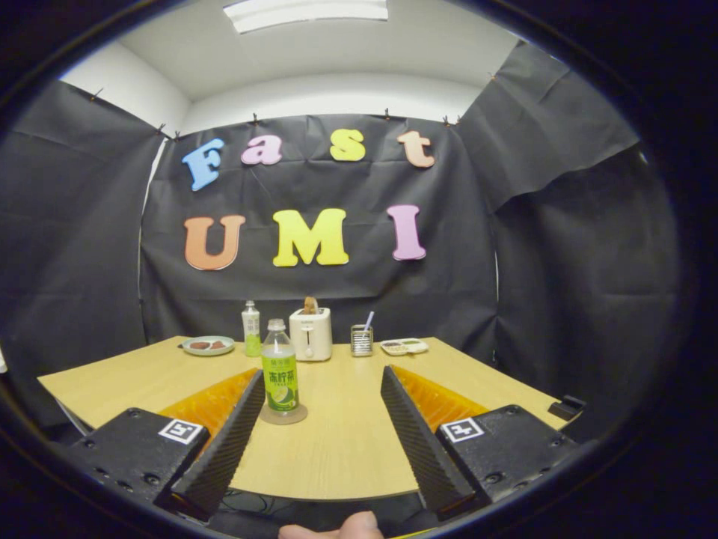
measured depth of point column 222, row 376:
48.5 cm
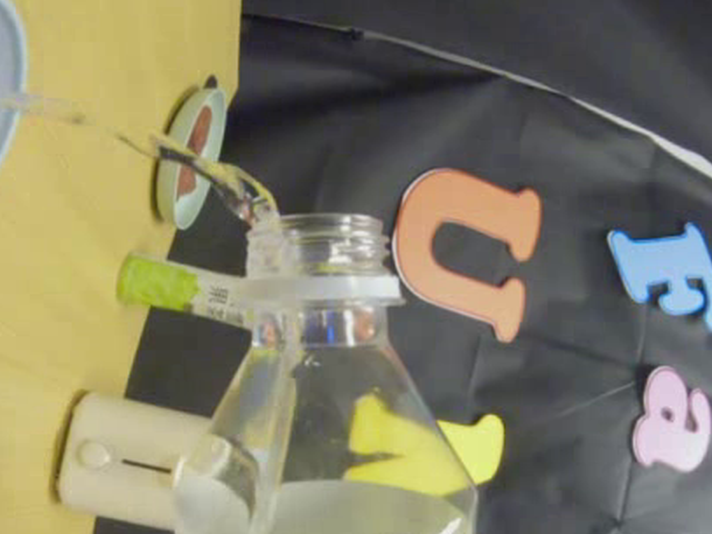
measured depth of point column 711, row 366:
110.7 cm
